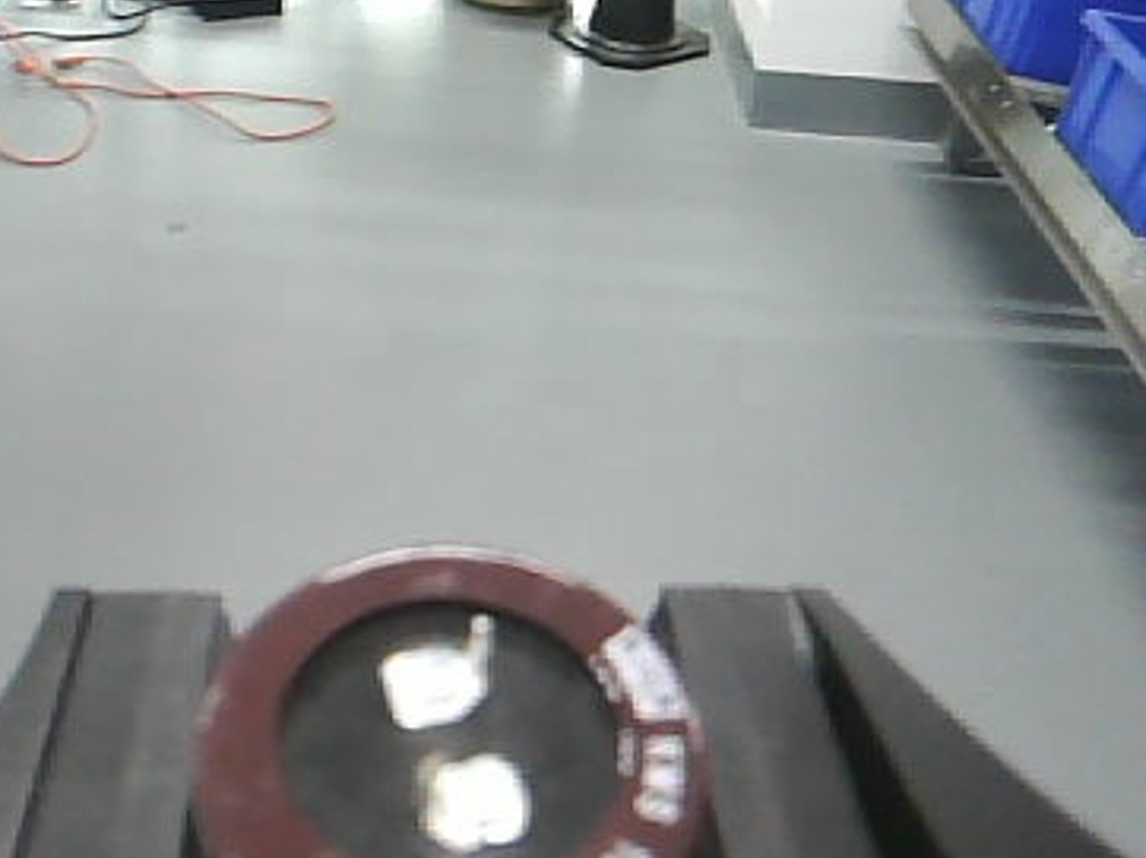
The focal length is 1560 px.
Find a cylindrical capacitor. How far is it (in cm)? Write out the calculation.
Pixel: (454, 755)
Edges: (197, 818), (701, 818)
Span in pixels = 701 - 197 = 504 px
Real span: about 2.9 cm
Depth = focal length * real span / span in pixels = 1560 * 2.9 / 504 = 9.0 cm
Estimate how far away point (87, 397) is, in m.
1.961
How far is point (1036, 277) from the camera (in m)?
2.393
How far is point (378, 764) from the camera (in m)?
0.093
